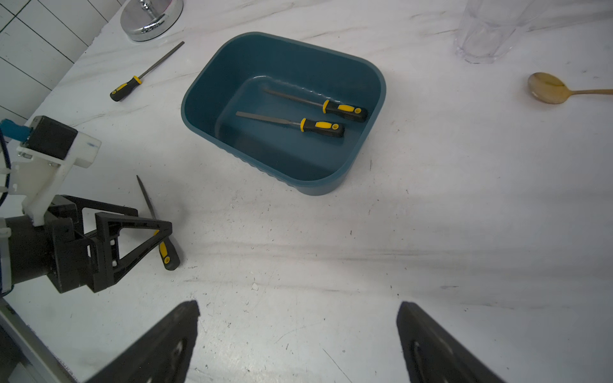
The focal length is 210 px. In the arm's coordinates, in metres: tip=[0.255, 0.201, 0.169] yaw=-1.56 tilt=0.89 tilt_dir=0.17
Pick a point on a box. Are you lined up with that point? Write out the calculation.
Box: pixel (205, 90)
Where the gripper would land if lowered vertically: (327, 300)
Gap right in the image ≈ -0.160 m
Gap up in the image ≈ 0.257 m
Image right, in the arm's axes = (cos(yaw), sin(yaw)) = (cos(-1.56), sin(-1.56)) = (0.011, -1.000)
Image up, in the arm's axes = (-sin(yaw), cos(yaw)) = (1.000, 0.011)
Move = gap right × image right + gap up × image up = -0.160 × (0.011, -1.000) + 0.257 × (1.000, 0.011) = (0.255, 0.163) m
Goal = tip + move = (0.255, 0.201) + (0.255, 0.163) = (0.510, 0.364) m
Distance to move = √(0.255² + 0.163²) = 0.303 m
Lined up (within 0.02 m)? 0.303 ≥ 0.02, so no
